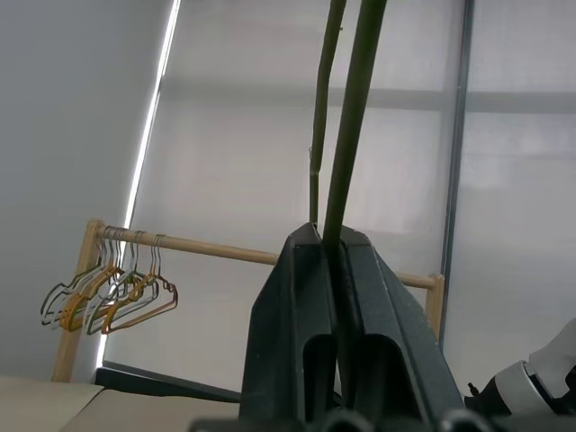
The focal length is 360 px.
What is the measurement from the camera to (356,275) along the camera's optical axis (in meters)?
0.071

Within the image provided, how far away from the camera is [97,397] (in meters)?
0.680

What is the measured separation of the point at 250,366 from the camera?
62 millimetres

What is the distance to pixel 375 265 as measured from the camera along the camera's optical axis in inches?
2.88

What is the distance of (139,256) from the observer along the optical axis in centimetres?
77.9

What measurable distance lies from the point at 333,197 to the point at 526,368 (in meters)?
0.348

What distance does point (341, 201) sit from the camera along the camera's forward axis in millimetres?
78

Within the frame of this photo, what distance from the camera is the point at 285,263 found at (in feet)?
0.245

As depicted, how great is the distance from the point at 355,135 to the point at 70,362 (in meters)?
0.837

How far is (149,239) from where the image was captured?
769 millimetres

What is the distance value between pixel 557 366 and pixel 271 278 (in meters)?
0.341

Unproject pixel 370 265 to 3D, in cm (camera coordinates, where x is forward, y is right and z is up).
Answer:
(7.3, 1.7, -1.0)

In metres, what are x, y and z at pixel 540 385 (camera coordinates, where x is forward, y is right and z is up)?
(0.304, 0.219, -0.146)

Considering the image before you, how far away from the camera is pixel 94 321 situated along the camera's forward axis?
63.0 centimetres

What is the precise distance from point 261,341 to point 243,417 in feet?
0.042

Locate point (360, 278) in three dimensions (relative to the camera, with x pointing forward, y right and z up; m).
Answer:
(0.070, 0.014, -0.012)
